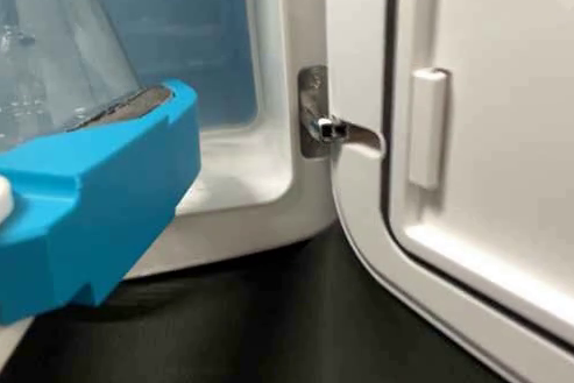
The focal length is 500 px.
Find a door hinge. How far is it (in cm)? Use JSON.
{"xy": [321, 129], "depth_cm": 17.2}
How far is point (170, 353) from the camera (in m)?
0.165
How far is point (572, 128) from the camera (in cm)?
10.9
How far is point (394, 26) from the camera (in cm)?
13.9
